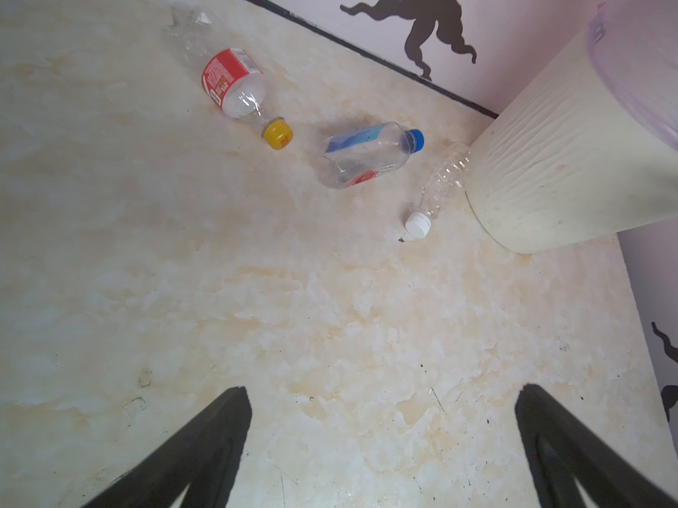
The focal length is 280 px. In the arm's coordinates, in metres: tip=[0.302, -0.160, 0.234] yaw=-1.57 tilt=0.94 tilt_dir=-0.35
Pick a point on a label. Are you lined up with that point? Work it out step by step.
Label: pixel (231, 66)
Spot straight below the gripper: (283, 381)
Error right in the image ≈ -0.096 m
Error up in the image ≈ 0.278 m
Image right, in the arm's axes = (cos(yaw), sin(yaw)) = (cos(-1.57), sin(-1.57)) = (0.001, -1.000)
Image up, in the arm's axes = (-sin(yaw), cos(yaw)) = (1.000, 0.001)
Move = error right × image right + error up × image up = -0.096 × (0.001, -1.000) + 0.278 × (1.000, 0.001) = (0.278, 0.096) m
Target = tip + move = (0.302, -0.160) + (0.278, 0.096) = (0.580, -0.064) m
Length of the move = √(0.278² + 0.096²) = 0.294 m
Lined up (within 0.02 m)? 0.294 ≥ 0.02, so no
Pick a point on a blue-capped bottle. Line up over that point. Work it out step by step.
Blue-capped bottle: pixel (347, 150)
Spot straight below the gripper: (283, 381)
Error right in the image ≈ 0.036 m
Error up in the image ≈ 0.235 m
Image right, in the arm's axes = (cos(yaw), sin(yaw)) = (cos(-1.57), sin(-1.57)) = (0.001, -1.000)
Image up, in the arm's axes = (-sin(yaw), cos(yaw)) = (1.000, 0.001)
Move = error right × image right + error up × image up = 0.036 × (0.001, -1.000) + 0.235 × (1.000, 0.001) = (0.235, -0.036) m
Target = tip + move = (0.302, -0.160) + (0.235, -0.036) = (0.537, -0.196) m
Length of the move = √(0.235² + (-0.036)²) = 0.238 m
Lined up before moving (within 0.02 m)? 0.238 ≥ 0.02, so no
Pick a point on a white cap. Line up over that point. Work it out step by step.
White cap: pixel (417, 225)
Spot straight below the gripper: (283, 381)
Error right in the image ≈ 0.144 m
Error up in the image ≈ 0.176 m
Image right, in the arm's axes = (cos(yaw), sin(yaw)) = (cos(-1.57), sin(-1.57)) = (0.001, -1.000)
Image up, in the arm's axes = (-sin(yaw), cos(yaw)) = (1.000, 0.001)
Move = error right × image right + error up × image up = 0.144 × (0.001, -1.000) + 0.176 × (1.000, 0.001) = (0.176, -0.144) m
Target = tip + move = (0.302, -0.160) + (0.176, -0.144) = (0.478, -0.304) m
Length of the move = √(0.176² + (-0.144)²) = 0.227 m
Lined up before moving (within 0.02 m)? 0.227 ≥ 0.02, so no
